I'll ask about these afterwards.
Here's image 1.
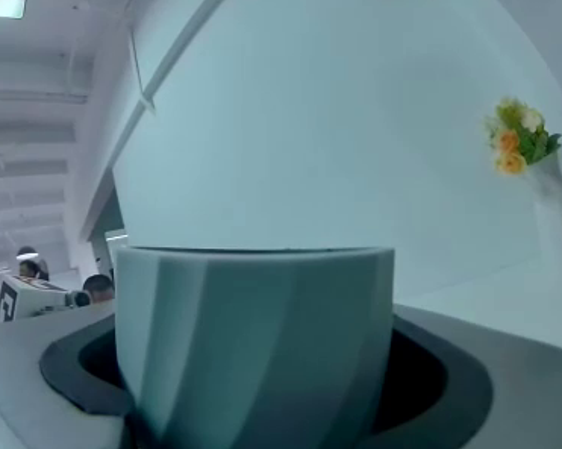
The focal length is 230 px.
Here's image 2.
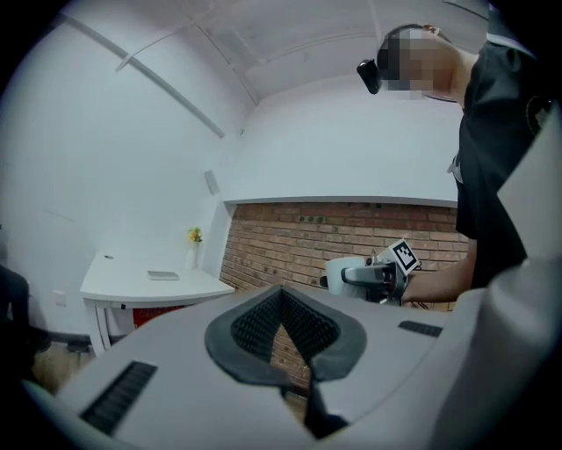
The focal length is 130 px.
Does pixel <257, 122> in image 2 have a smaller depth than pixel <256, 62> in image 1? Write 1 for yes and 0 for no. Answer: 0
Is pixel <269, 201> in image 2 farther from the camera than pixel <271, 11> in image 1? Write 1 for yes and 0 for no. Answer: 1
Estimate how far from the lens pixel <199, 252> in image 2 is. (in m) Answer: 1.014 metres
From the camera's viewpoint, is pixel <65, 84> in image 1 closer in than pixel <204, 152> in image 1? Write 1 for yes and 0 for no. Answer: 0
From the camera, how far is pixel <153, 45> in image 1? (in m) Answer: 0.958 metres
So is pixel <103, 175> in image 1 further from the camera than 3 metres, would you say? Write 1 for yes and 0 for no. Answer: 0
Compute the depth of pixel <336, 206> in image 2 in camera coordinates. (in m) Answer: 0.833 metres
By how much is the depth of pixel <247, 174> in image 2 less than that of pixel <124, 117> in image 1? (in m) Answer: 0.191 metres
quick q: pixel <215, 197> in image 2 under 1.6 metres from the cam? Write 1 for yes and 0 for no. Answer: 1
